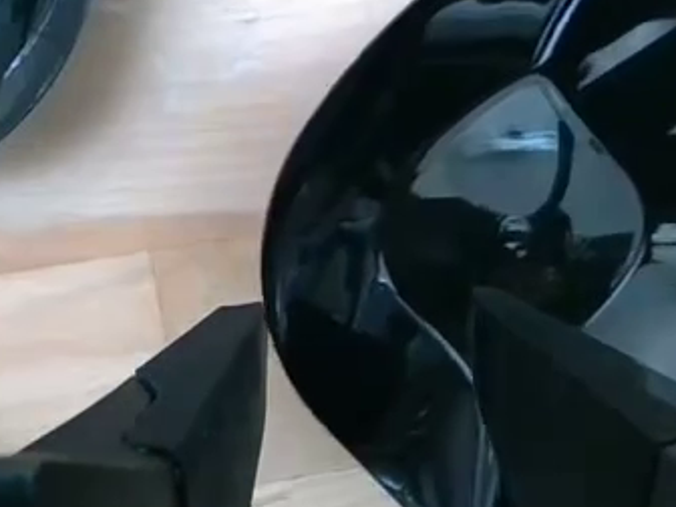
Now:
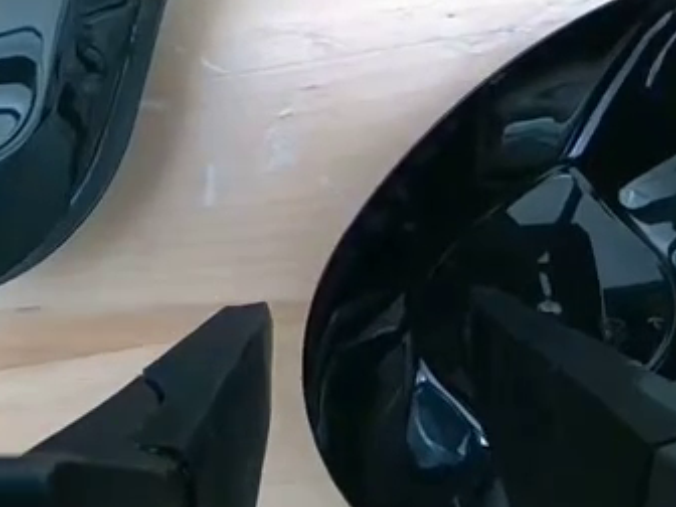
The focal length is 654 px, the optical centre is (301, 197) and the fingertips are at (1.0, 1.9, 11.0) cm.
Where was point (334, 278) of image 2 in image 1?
[290, 184]
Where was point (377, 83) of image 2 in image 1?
out of view
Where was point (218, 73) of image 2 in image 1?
out of view
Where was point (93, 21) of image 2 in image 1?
out of view
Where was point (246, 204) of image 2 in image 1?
[205, 111]
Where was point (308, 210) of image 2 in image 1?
[270, 117]
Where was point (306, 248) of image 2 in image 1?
[265, 157]
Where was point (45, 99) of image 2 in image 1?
out of view
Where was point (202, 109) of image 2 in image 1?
[160, 13]
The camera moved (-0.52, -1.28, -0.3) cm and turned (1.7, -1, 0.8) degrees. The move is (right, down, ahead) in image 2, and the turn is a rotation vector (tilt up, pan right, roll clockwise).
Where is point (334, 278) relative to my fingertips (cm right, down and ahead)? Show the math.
Match in image 1: (290, 184)
Lens distortion: small
Corrected for the turn = (290, 184) rotated by (-1.7, 1, -0.8) degrees = (301, 203)
Shift in y = 203 - 278 = -75 px
Pixels from centre = 203 - 197 = 6 px
Depth = (focal length * move down - pixels from centre * move ahead) / shift = (654 * (-1.28) - 6 * (-0.3)) / (-75) = (-837.12 - (-1.8)) / (-75) = -835.32 / (-75) = 11.1 cm
Right of the camera = (x - centre x) * depth / focal length = (334 - 301) * 11.1 / 654 = 0.6 cm
Down from the camera = (y - centre y) * depth / focal length = (278 - 197) * 11.1 / 654 = 1.4 cm
From the fingertips = (right, down, depth) - fingertips = (0.6, 1.4, 11.1) - (1.0, 1.9, 11.0) = (-0.4, -0.5, 0.1) cm
Between the fingers? yes
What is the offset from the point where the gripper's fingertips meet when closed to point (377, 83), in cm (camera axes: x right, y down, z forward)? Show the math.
Match in image 1: out of view, so can't triangulate
Depth by eye ~ 12.0 cm
Right of the camera = (x - centre x) * depth / focal length = (377 - 301) * 12.0 / 654 = 1.4 cm
Down from the camera = (y - centre y) * depth / focal length = (83 - 197) * 12.0 / 654 = -2.1 cm
From the fingertips = (right, down, depth) - fingertips = (1.4, -2.1, 12.0) - (1.0, 1.9, 11.0) = (0.4, -4.0, 1.0) cm
Between the fingers? no
